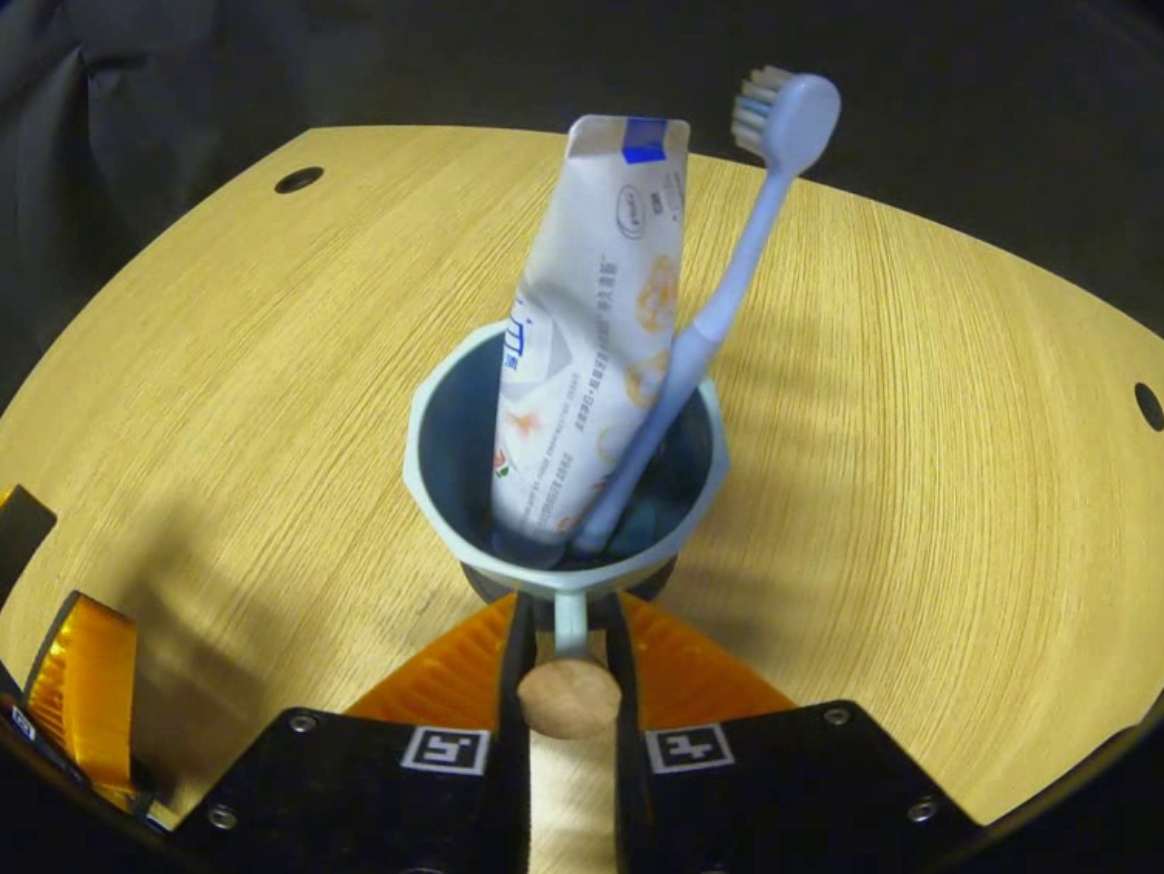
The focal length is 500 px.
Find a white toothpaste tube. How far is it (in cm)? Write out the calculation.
Position in the image: (588, 337)
Endpoints: (510, 318), (667, 359)
Span in the image = sqrt((667 - 510)^2 + (359 - 318)^2) = 162 px
Real span ≈ 3.5 cm
Depth = focal length * real span / span in the image = 500 * 3.5 / 162 = 10.8 cm
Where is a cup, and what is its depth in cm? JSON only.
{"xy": [450, 435], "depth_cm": 14.3}
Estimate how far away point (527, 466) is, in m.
0.12
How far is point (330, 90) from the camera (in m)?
0.47
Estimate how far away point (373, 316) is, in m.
0.32
